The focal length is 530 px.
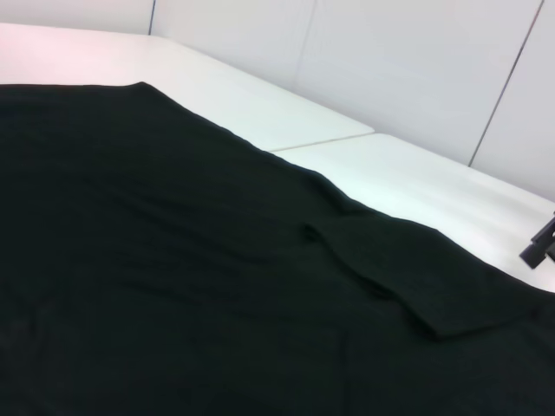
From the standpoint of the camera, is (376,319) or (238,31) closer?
(376,319)

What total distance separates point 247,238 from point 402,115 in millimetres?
594

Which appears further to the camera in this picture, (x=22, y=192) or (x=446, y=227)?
(x=446, y=227)

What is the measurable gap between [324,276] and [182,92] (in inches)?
19.73

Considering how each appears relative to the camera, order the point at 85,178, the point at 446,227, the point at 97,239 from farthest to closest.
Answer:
the point at 446,227
the point at 85,178
the point at 97,239

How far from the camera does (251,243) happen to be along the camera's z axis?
0.450m

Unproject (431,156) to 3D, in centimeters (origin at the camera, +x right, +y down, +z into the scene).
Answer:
(27.0, -9.3, 89.5)

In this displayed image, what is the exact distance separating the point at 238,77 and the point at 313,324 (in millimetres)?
755

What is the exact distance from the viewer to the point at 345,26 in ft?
3.200

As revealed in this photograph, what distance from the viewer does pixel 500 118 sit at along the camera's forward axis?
867 millimetres

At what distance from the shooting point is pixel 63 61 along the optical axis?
0.806 m

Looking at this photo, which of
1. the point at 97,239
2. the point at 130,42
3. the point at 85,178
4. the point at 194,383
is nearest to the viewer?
the point at 194,383

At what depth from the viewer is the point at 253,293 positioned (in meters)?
0.385

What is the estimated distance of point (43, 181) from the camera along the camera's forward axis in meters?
0.453

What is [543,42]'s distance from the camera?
2.658ft

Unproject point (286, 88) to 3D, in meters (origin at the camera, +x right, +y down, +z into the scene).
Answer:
(0.031, -0.248, 1.069)

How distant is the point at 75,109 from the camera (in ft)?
2.066

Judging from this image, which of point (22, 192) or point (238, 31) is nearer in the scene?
point (22, 192)

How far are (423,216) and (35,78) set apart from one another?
0.525 metres

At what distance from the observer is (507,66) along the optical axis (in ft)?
2.770

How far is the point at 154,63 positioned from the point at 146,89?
0.206m

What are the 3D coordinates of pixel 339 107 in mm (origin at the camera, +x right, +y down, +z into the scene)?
(131, -199, 1017)

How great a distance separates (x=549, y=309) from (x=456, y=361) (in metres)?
0.157
